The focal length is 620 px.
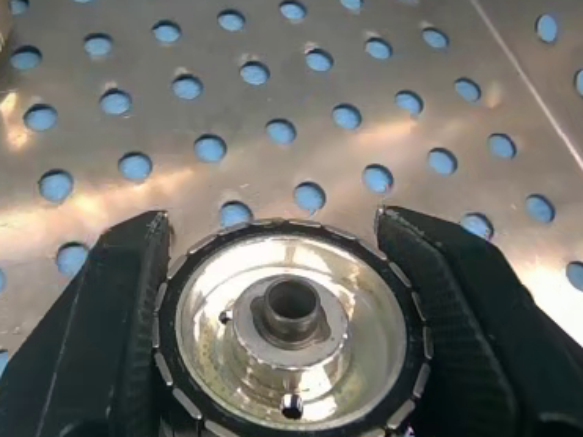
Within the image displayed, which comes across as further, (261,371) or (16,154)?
(16,154)

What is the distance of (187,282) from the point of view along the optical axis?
3.24 inches

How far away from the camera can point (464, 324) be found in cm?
7.6

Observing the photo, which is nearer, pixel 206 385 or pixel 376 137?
pixel 206 385

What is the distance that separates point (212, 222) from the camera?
0.438 feet

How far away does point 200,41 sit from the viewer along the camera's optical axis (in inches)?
5.94

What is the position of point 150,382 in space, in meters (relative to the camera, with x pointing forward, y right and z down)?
(0.076, -0.017, 0.020)

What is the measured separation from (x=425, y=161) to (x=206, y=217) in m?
0.05

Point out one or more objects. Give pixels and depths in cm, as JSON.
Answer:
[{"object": "metal roller", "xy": [291, 363], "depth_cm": 7.7}]

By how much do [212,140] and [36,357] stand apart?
83 mm

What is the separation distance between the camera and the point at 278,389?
0.256 feet

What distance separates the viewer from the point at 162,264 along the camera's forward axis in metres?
0.09

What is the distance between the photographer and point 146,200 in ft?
0.43

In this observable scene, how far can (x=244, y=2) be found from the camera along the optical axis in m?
0.16

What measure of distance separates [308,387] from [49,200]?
7.6 cm

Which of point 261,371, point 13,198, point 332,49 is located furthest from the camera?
point 332,49

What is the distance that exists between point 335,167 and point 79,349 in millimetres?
90

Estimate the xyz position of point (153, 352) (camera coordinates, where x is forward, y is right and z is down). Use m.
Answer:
(0.077, -0.017, 0.017)
